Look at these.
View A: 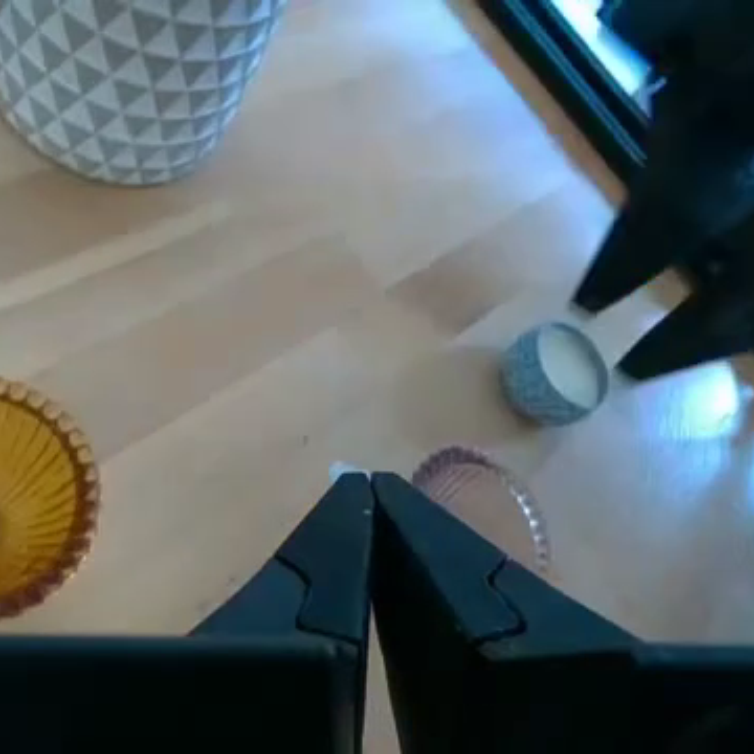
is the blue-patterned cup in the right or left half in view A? Right.
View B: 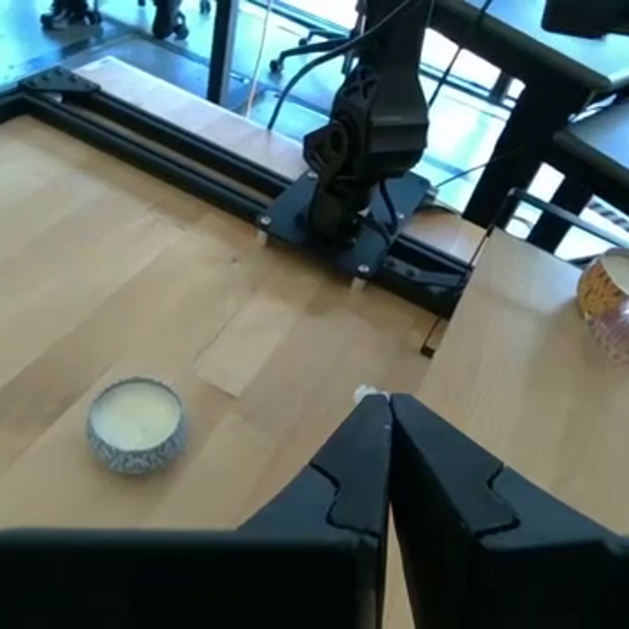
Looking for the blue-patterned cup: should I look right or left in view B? Left.
